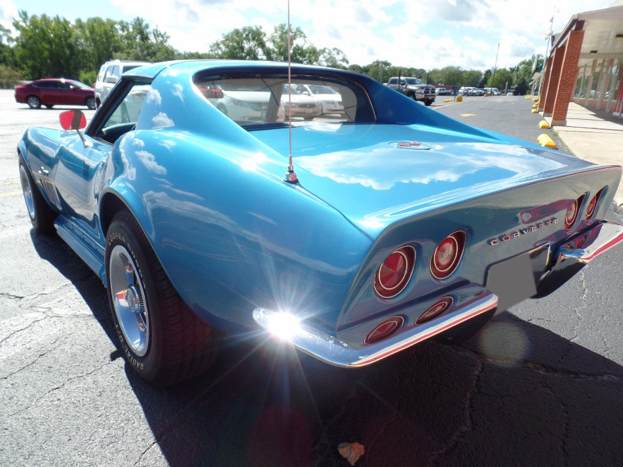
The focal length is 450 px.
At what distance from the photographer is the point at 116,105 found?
2725mm

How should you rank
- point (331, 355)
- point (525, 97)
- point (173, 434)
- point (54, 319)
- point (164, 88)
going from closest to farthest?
point (331, 355), point (173, 434), point (164, 88), point (54, 319), point (525, 97)

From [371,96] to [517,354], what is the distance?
178 cm

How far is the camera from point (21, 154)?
382 centimetres

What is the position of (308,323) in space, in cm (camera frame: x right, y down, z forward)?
(-1, 27, 137)

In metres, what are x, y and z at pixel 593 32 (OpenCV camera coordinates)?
(9.86, -7.03, 15.84)

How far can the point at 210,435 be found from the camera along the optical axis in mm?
1801

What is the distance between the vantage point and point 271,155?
65.4 inches

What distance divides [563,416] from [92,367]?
7.18ft

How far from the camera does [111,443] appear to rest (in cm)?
174

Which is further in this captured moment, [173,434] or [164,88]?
[164,88]

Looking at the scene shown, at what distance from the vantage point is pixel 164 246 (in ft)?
5.71

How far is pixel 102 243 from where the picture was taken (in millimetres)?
2510

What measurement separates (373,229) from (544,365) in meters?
1.61

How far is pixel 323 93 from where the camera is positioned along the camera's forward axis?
8.63 ft

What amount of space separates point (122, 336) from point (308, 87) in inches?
71.3

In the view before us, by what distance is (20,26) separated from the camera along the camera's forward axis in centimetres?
6413

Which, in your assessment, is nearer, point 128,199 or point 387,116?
point 128,199

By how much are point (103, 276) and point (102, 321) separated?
0.42m

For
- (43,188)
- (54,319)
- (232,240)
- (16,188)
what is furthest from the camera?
(16,188)

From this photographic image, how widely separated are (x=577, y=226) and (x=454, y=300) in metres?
0.93

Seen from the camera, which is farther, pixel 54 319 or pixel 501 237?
pixel 54 319

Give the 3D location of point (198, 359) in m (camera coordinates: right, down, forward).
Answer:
(-0.49, 0.55, 1.94)
